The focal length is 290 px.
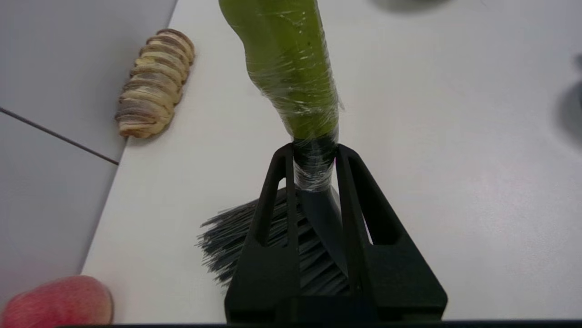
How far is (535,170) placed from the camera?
23.5 cm

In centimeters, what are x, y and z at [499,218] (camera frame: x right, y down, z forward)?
(16.2, 4.0, 23.0)

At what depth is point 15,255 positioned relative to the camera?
0.859 ft

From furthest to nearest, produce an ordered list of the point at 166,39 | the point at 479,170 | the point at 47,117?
1. the point at 166,39
2. the point at 47,117
3. the point at 479,170

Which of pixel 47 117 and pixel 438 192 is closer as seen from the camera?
pixel 438 192

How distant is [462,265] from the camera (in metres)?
0.226

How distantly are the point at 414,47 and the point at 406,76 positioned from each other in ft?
0.123

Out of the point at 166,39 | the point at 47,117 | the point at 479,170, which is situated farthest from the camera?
the point at 166,39

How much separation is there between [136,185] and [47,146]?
3.69 inches

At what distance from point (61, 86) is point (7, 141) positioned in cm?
7.4

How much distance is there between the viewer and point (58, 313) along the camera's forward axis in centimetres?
23.6

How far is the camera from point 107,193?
34.6 centimetres

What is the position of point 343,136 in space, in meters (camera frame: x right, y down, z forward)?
(0.049, -0.032, 0.298)

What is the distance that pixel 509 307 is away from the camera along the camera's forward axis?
0.683ft

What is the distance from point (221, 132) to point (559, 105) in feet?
1.069

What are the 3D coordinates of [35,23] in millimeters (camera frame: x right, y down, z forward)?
(-244, -135, 273)

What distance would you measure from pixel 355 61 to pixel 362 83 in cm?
3.2

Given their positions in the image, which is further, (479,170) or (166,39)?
(166,39)

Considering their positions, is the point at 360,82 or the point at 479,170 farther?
the point at 360,82

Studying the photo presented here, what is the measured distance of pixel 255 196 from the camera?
0.989 feet

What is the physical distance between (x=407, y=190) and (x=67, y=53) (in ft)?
1.194

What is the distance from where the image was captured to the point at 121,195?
0.353 meters

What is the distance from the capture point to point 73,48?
0.304 meters
